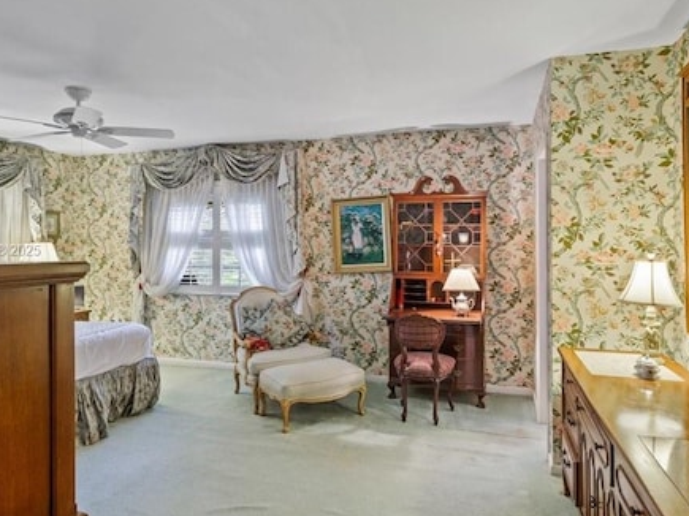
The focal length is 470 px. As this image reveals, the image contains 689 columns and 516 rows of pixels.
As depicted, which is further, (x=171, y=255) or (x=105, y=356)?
(x=171, y=255)

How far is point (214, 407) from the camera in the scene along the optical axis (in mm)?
4069

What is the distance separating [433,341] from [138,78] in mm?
2780

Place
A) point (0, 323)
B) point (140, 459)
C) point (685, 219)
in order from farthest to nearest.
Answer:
1. point (140, 459)
2. point (685, 219)
3. point (0, 323)

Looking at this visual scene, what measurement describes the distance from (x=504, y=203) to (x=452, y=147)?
0.72 m

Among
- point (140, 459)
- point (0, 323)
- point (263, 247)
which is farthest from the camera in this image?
point (263, 247)

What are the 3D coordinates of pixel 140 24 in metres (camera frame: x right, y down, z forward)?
(-1.01, -1.16, 2.31)

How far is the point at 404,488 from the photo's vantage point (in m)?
2.71

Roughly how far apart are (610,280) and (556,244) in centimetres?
36

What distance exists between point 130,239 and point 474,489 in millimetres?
4418

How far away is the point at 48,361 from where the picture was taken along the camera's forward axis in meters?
0.81

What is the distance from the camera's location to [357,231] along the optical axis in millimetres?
4723

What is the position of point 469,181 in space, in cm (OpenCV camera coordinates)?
(118, -72, 442)

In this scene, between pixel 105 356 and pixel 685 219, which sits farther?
pixel 105 356

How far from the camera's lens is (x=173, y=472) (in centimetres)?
294

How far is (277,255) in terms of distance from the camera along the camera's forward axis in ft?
16.3

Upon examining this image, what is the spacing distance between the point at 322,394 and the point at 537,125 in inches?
105

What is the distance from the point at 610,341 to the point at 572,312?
259 millimetres

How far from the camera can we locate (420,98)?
353cm

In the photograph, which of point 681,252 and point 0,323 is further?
point 681,252

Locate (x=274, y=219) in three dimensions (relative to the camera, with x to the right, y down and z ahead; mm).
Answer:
(-734, -411, 4960)

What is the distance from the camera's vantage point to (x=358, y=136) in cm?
474

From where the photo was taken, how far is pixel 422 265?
4.46 meters
